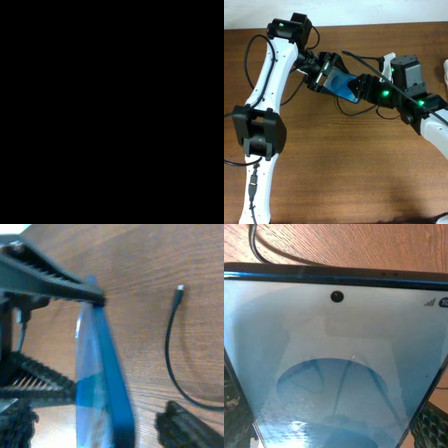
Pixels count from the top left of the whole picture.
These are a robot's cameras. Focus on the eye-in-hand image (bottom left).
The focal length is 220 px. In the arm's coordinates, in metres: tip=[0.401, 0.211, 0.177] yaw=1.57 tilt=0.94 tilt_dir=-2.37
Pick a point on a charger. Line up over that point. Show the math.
Charger: pixel (179, 296)
Going straight down, the gripper lands at: (221, 388)
Gap right in the image ≈ -0.038 m
Gap up in the image ≈ 0.109 m
Image right, in the arm's axes = (cos(yaw), sin(yaw)) = (cos(1.57), sin(1.57)) = (0.001, 1.000)
Image up, in the arm's axes = (-sin(yaw), cos(yaw)) = (-1.000, 0.001)
Move = gap right × image right + gap up × image up = -0.038 × (0.001, 1.000) + 0.109 × (-1.000, 0.001) = (-0.109, -0.038) m
Goal = tip + move = (0.401, 0.211) + (-0.109, -0.038) = (0.292, 0.173) m
Distance to move = √((-0.109)² + (-0.038)²) = 0.115 m
Lined up to begin with (within 0.02 m)? 0.115 ≥ 0.02, so no
